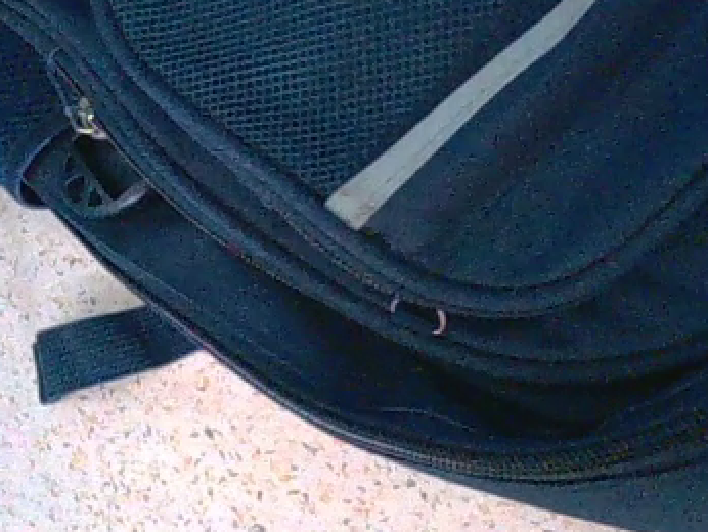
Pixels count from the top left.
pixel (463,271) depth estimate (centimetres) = 17
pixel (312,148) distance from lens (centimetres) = 18
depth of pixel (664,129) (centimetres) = 16
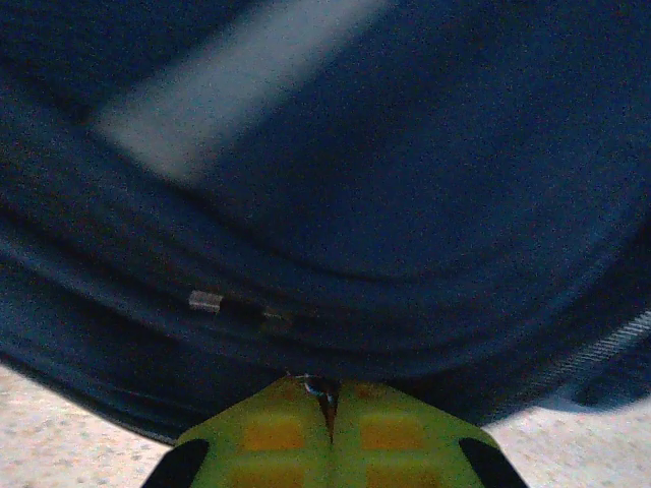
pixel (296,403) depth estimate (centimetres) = 8
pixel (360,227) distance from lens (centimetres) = 9
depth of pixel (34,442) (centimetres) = 17
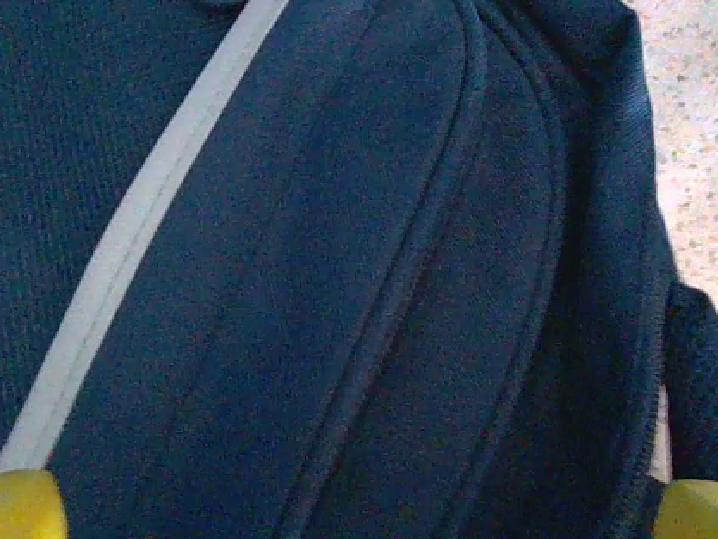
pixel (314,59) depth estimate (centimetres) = 16
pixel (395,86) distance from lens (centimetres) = 16
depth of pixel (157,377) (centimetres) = 13
